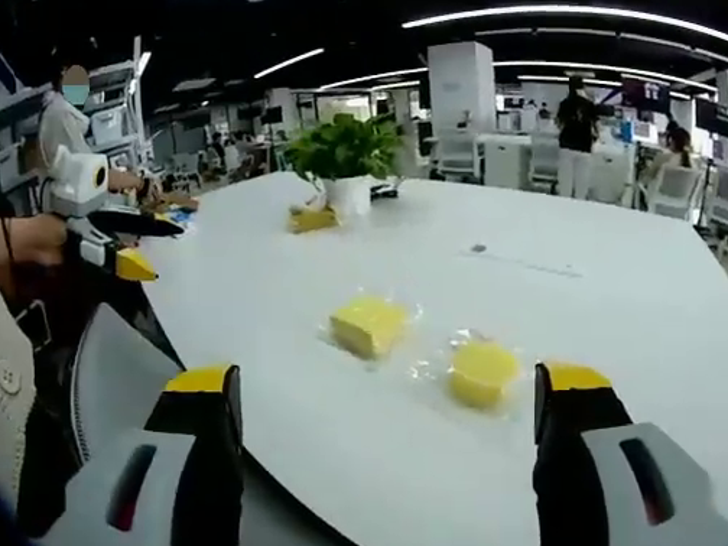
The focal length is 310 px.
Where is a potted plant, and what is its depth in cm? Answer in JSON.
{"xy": [347, 152], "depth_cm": 82.3}
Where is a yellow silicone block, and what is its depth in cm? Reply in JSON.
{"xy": [370, 325], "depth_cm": 39.7}
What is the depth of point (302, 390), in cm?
34.0
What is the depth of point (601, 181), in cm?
249.3
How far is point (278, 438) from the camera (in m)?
0.269
